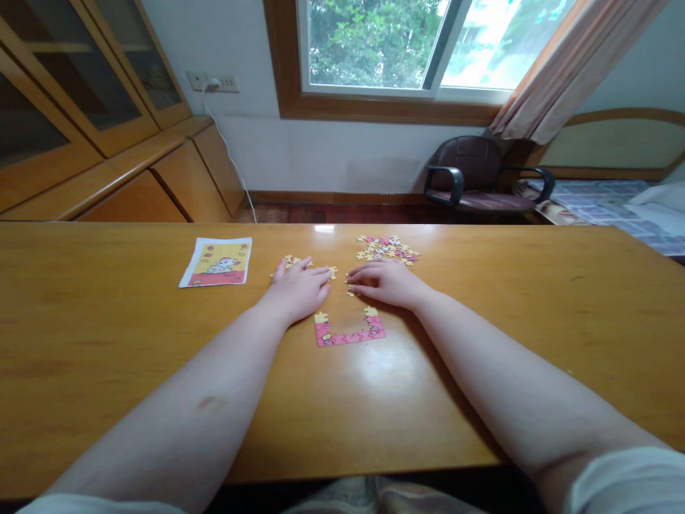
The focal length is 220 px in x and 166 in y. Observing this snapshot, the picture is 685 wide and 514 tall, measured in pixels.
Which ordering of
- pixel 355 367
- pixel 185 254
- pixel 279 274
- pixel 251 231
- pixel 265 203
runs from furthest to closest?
pixel 265 203 → pixel 251 231 → pixel 185 254 → pixel 279 274 → pixel 355 367

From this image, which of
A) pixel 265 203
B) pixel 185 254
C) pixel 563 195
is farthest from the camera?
pixel 265 203

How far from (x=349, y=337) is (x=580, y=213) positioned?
1.61 metres

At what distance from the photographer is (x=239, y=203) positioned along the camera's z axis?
1.59 meters

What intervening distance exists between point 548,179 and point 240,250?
167.7cm

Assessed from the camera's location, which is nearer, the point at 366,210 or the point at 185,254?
the point at 185,254

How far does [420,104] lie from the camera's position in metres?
1.32

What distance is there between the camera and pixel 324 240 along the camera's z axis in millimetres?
485

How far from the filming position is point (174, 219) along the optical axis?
908 millimetres

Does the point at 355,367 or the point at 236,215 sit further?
the point at 236,215

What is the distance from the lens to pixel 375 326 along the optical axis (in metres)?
0.34

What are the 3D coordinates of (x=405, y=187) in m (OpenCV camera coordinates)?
(0.529, -0.777, 1.897)

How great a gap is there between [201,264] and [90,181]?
61.4 cm

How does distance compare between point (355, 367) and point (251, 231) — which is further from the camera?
point (251, 231)

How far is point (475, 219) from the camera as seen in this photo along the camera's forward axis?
1637 mm

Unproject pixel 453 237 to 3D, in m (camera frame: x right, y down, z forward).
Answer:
(0.254, -0.060, 0.523)

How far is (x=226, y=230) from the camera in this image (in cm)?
48.9

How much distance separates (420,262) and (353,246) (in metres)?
0.14

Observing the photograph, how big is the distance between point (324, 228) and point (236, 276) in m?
0.24

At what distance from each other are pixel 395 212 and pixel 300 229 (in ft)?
4.77

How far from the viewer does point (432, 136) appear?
1.55 metres

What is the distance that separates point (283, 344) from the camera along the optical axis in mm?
309

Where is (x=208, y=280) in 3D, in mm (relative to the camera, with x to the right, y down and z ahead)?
(-236, 54, 383)
